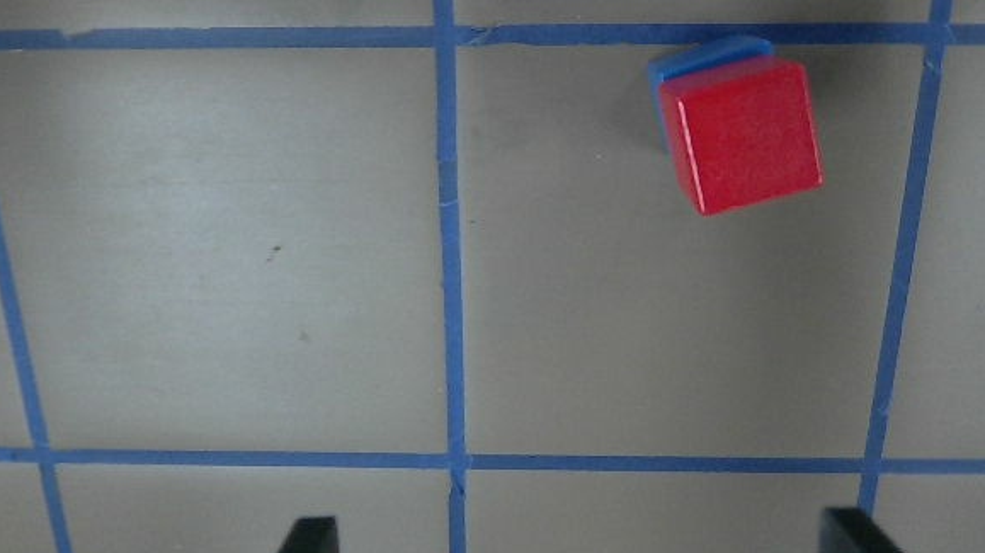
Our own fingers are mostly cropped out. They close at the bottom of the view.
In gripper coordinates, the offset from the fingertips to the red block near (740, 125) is 0.074 m right, 0.087 m up and 0.153 m forward.
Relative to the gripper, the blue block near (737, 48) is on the right.
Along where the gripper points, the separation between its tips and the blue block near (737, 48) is 0.197 m.
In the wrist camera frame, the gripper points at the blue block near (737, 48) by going up.
